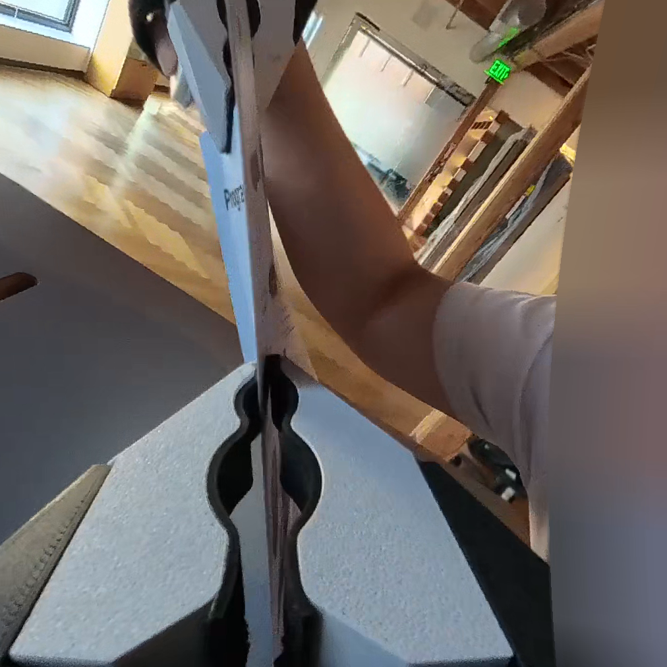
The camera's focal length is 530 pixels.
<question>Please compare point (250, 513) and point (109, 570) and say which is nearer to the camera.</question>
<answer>point (109, 570)</answer>
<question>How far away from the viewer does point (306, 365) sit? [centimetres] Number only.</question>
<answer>15.8</answer>
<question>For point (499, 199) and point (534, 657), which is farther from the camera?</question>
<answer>point (499, 199)</answer>
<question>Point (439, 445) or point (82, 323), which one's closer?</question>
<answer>point (82, 323)</answer>
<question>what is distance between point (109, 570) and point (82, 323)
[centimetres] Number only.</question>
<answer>43.6</answer>
